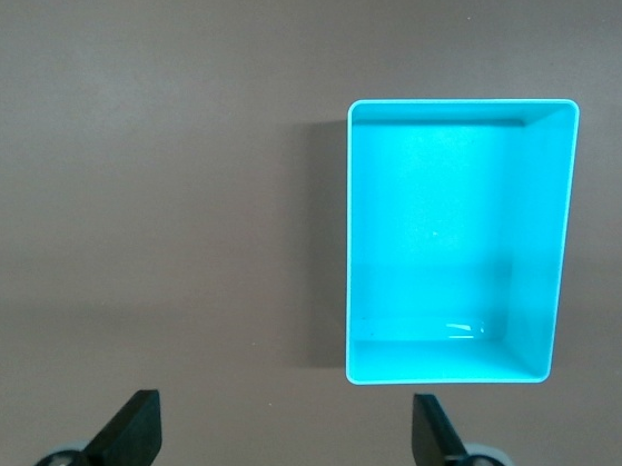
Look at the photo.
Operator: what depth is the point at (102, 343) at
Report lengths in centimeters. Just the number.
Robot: 60.6
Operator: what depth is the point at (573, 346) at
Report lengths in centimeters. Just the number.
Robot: 59.4
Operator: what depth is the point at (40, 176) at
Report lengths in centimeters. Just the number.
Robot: 57.2
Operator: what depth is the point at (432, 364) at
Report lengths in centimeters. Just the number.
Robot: 52.9
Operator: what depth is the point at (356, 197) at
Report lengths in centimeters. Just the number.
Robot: 56.9
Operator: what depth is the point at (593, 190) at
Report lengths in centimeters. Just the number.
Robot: 56.0
